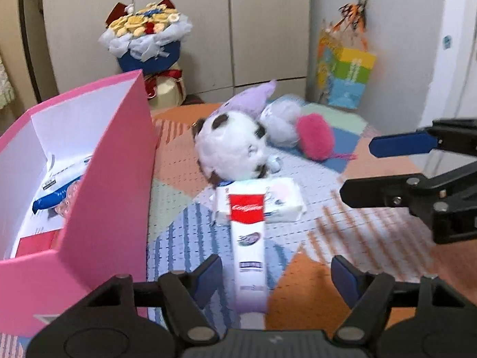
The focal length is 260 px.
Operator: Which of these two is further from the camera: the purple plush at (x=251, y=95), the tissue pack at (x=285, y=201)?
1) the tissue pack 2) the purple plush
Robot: 2) the purple plush
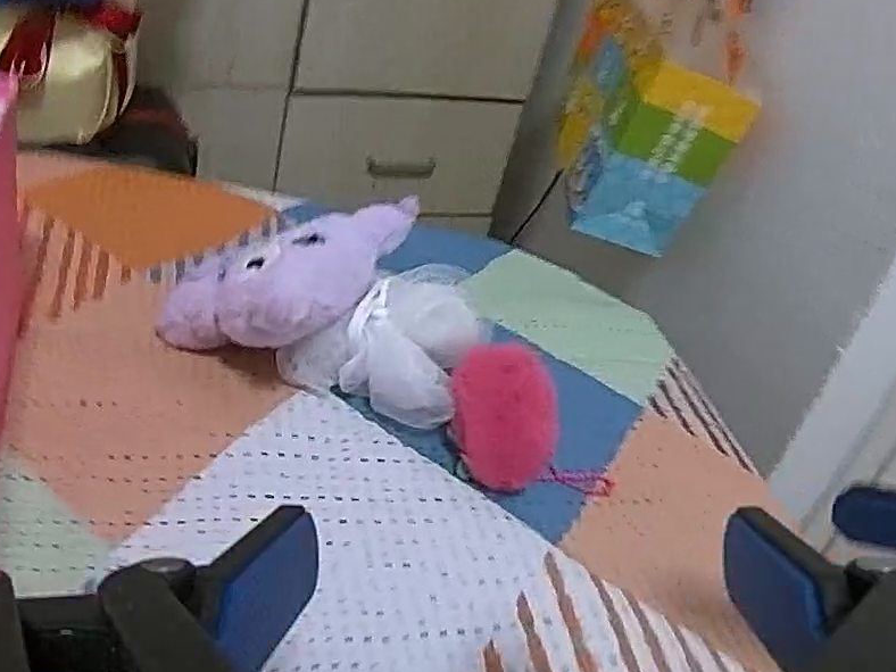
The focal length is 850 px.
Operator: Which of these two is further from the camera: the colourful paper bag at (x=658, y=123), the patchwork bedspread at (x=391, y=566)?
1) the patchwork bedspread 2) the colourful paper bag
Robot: 2) the colourful paper bag
